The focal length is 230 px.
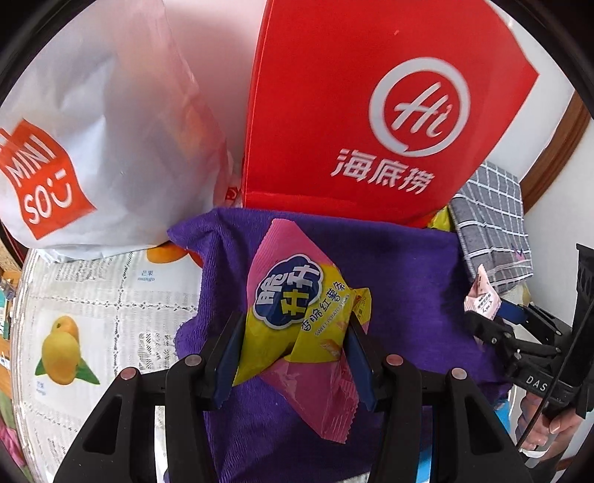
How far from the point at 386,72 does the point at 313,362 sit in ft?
0.53

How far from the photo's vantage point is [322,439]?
0.13 meters

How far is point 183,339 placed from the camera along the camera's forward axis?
0.420 ft

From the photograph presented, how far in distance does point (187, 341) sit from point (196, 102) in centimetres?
16.7

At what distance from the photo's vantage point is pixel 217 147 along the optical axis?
0.557ft

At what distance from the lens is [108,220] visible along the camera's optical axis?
11.7 centimetres

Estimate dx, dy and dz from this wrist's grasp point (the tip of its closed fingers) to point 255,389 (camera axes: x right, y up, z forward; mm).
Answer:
(-27, -59, 12)

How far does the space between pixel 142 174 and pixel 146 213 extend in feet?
0.12

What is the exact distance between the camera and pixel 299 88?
104 millimetres

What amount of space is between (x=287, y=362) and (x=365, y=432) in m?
0.12

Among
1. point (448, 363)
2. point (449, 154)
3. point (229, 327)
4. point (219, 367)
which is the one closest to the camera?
point (219, 367)

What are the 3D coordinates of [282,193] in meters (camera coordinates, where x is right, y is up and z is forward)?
(-0.008, 0.053, 0.181)

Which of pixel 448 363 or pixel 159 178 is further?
pixel 448 363

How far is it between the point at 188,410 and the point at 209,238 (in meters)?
0.13

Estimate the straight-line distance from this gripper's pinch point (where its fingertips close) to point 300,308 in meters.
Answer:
0.04

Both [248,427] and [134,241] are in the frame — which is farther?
[134,241]

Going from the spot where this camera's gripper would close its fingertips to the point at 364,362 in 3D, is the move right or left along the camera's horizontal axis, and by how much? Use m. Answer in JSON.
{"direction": "right", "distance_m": 0.026}

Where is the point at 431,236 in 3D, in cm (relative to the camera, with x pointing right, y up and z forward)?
(16.0, 2.5, 22.8)

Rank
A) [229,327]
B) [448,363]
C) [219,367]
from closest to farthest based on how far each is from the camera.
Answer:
[219,367] < [229,327] < [448,363]

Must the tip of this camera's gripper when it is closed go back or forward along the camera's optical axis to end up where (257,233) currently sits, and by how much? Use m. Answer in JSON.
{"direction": "forward", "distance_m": 0.054}

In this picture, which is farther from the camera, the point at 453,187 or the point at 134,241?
the point at 453,187

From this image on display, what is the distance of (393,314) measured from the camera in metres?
0.20

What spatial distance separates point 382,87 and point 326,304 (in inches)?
5.07

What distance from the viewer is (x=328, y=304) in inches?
3.68

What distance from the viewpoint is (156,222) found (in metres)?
0.15

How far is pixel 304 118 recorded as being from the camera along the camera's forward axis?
0.403 feet

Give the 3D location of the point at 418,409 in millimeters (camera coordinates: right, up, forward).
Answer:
(36, -43, 47)
